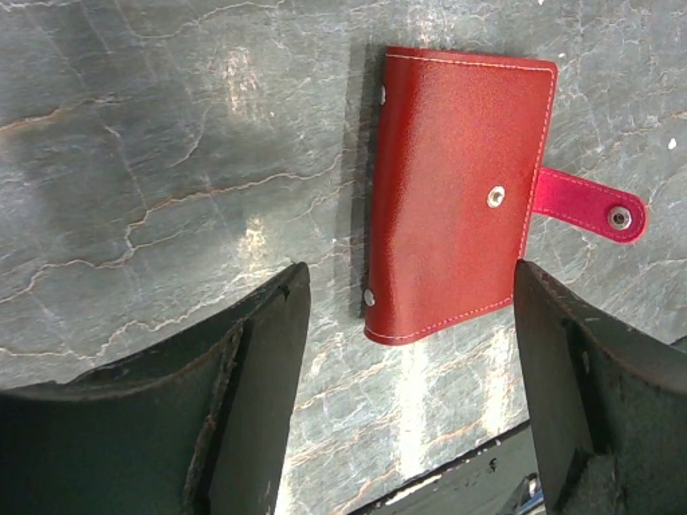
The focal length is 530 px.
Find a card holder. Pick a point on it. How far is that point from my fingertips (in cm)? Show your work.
Where the fingertips would meet: pixel (410, 279), depth ≈ 14.9 cm
Card holder: pixel (456, 195), depth ≈ 18.9 cm
Ahead = object depth − fingertip depth = 18.9 − 14.9 = 4.0 cm
Right of the fingertips ≈ 1.6 cm
Down from the fingertips ≈ -2.5 cm
Straight-line distance = √(ahead² + right² + down²) = √(4.0² + 1.6² + (-2.5)²) = 5.0 cm
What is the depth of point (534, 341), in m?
0.124
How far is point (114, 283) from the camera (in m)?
0.148
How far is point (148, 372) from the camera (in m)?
0.076
